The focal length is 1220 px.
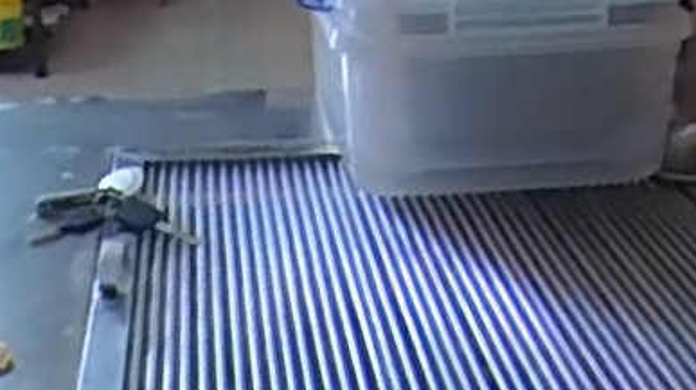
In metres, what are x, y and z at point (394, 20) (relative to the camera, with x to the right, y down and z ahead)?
(0.036, -0.135, 0.942)

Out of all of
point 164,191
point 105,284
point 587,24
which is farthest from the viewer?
point 164,191

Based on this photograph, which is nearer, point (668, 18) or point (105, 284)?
point (105, 284)

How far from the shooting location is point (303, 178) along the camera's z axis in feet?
3.592

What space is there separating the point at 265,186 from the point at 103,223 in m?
0.199

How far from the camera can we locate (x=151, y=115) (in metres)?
1.334

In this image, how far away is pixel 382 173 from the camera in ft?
3.359

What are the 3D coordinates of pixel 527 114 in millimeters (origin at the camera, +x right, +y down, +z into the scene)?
(148, -66, 998)

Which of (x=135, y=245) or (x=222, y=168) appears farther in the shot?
(x=222, y=168)

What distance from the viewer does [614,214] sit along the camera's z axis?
102.5 cm

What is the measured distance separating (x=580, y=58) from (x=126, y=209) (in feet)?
1.233

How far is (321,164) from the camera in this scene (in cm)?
109.6

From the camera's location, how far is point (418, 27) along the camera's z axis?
37.13 inches

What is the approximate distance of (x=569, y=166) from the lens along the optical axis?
1.028m

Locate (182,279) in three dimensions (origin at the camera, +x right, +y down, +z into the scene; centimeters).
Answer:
(-12.0, 6.1, 89.2)

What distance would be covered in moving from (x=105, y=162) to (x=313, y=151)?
0.185 m

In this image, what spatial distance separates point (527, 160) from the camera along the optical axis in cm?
102.1

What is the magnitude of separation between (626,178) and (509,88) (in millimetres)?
146

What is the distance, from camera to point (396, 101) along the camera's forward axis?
0.981 m

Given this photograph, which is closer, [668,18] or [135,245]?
[135,245]

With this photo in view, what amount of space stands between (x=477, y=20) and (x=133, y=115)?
51.3 cm

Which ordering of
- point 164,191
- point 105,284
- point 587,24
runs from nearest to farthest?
point 105,284, point 587,24, point 164,191
